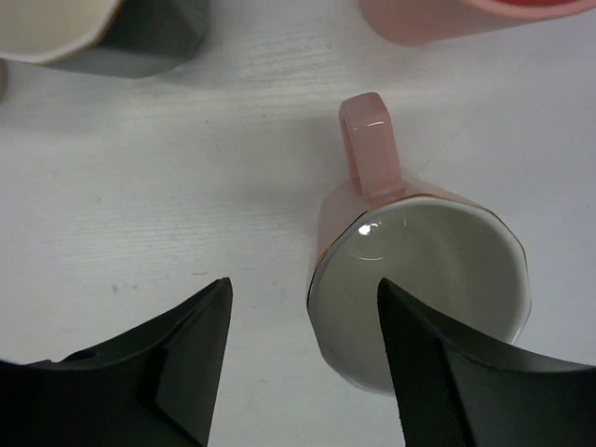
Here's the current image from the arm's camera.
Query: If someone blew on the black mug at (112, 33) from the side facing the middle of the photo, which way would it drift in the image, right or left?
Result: Left.
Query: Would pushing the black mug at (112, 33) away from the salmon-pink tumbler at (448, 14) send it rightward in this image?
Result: No.
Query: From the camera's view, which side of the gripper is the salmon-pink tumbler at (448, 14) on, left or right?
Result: Right.
